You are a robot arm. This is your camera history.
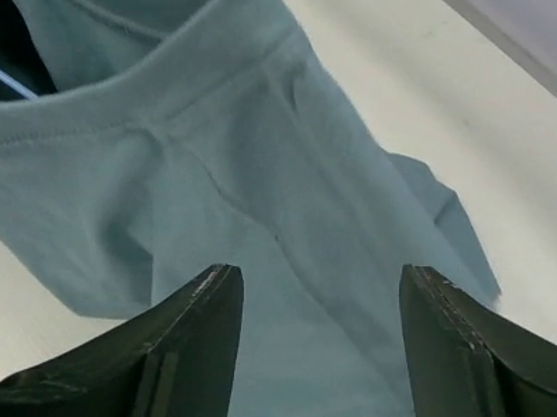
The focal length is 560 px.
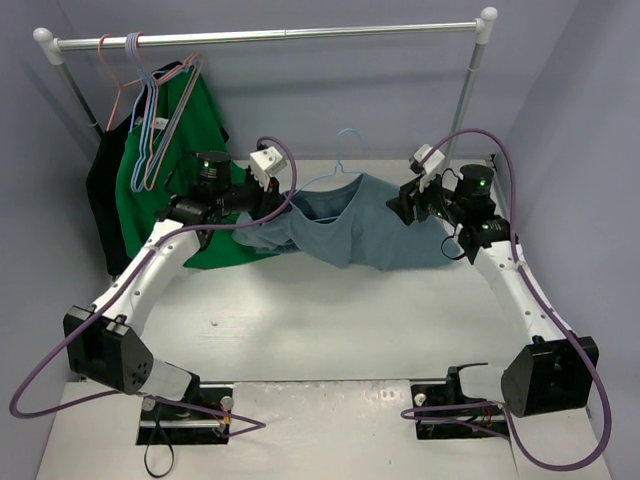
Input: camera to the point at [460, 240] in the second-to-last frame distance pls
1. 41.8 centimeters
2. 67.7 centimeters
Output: 1
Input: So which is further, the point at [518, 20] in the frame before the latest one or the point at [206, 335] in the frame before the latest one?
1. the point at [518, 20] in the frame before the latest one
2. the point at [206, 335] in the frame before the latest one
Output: 1
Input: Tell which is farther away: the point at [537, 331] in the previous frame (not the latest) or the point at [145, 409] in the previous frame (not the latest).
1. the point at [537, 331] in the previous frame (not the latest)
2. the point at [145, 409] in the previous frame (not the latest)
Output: 1
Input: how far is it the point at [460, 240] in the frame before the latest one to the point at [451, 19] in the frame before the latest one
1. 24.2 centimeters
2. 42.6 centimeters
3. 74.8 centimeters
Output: 1
